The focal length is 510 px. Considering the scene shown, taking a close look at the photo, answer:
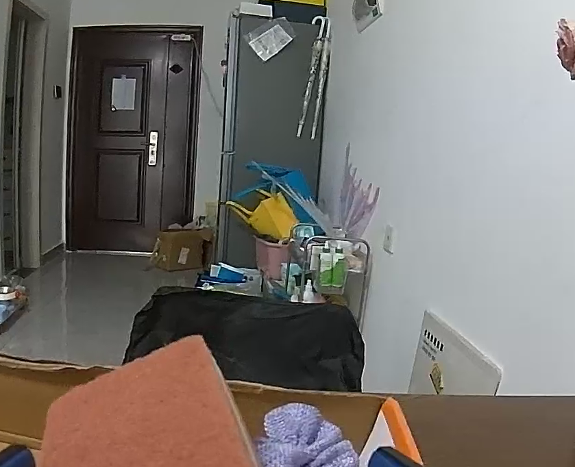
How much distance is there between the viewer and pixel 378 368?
1707mm

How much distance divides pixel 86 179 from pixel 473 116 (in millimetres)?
3910

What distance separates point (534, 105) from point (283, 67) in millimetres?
2042

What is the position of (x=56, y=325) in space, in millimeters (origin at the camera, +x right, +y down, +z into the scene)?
(-1305, 498, 2654)

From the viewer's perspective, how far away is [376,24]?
6.416 ft

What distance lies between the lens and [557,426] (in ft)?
1.35

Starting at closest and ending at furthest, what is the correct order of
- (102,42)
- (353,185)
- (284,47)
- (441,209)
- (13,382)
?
(13,382) → (441,209) → (353,185) → (284,47) → (102,42)

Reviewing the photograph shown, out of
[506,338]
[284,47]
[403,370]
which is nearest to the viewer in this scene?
[506,338]

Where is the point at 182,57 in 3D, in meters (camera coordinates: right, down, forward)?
(-0.881, -1.616, 4.372)

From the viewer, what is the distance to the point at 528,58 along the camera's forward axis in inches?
37.38

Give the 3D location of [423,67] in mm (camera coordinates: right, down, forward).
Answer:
(434, -527, 1505)

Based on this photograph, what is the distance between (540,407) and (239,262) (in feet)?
8.26

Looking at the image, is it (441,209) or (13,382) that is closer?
(13,382)

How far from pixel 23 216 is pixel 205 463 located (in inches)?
152.35

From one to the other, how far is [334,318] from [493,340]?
0.36m

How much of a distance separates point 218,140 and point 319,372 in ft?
12.23

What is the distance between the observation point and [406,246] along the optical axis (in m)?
1.60

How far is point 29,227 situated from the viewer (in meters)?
3.50

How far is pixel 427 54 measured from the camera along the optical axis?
147.3cm

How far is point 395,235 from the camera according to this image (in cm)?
168.8

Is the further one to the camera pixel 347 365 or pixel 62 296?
pixel 62 296

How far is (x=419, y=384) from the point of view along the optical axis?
1319mm

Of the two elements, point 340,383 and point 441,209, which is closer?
point 340,383
